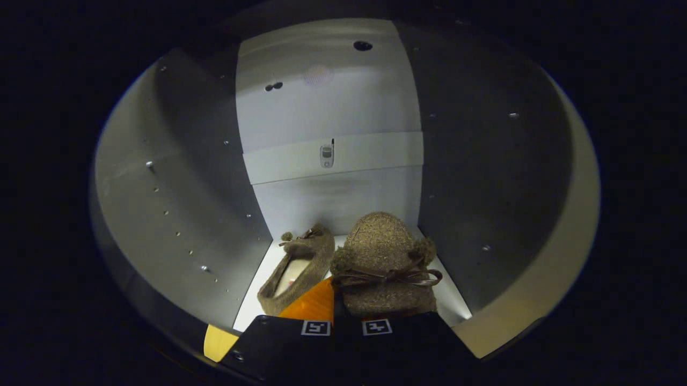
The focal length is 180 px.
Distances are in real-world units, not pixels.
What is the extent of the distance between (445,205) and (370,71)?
292mm

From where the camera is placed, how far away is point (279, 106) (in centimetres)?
24.5

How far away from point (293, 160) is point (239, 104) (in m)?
0.17

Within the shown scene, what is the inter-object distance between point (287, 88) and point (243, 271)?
0.37 m

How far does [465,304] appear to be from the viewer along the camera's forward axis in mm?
175

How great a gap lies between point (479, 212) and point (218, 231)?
0.35 meters

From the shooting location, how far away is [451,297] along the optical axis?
19.7cm

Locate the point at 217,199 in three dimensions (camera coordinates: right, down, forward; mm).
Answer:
(-195, -1, 214)

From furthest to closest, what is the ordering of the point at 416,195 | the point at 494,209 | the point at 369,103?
the point at 416,195 → the point at 369,103 → the point at 494,209

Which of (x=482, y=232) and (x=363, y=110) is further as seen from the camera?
(x=363, y=110)

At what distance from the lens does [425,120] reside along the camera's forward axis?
251 millimetres

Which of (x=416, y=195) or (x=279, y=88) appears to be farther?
(x=416, y=195)

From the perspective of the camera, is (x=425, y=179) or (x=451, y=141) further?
(x=425, y=179)

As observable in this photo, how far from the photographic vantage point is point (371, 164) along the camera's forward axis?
0.31m

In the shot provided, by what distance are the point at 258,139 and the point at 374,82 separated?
0.23m

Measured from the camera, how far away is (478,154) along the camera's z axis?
0.15 metres

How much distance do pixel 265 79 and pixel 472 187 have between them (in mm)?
380

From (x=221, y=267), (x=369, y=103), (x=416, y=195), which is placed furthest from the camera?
(x=416, y=195)

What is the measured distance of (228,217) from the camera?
0.772ft

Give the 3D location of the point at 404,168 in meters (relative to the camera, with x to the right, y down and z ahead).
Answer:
(0.107, -0.068, 0.311)

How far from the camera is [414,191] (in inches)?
13.24

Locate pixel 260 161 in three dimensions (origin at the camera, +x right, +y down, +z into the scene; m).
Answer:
(-0.160, -0.082, 0.289)

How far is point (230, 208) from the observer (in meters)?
0.24
